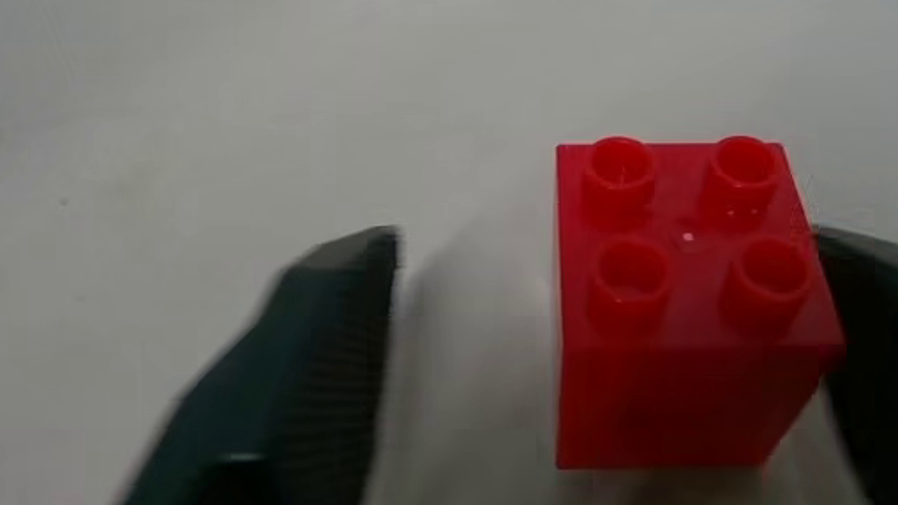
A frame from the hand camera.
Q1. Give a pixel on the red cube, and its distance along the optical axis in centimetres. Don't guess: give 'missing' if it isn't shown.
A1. (697, 288), 7.9 centimetres

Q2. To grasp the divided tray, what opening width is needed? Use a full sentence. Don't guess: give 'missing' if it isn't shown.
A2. missing

